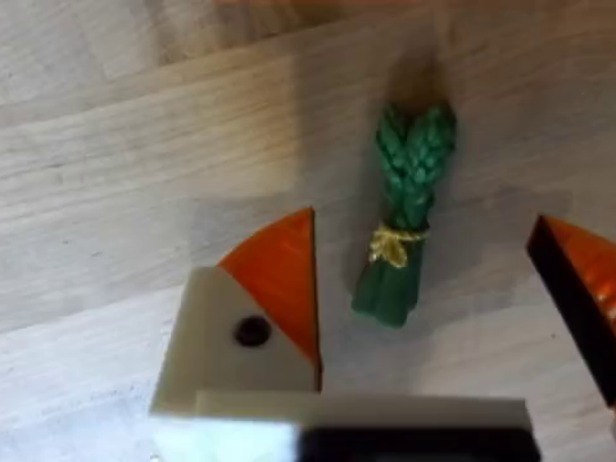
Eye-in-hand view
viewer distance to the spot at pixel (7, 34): 18.2 centimeters
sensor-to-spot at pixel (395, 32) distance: 20.0 centimeters
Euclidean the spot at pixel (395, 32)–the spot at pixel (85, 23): 12.6 centimeters
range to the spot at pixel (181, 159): 20.2 centimeters
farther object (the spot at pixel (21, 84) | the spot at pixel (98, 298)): the spot at pixel (98, 298)
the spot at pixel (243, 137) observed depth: 20.3 centimeters
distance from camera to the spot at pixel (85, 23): 18.5 centimeters
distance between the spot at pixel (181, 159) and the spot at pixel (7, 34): 7.9 centimeters
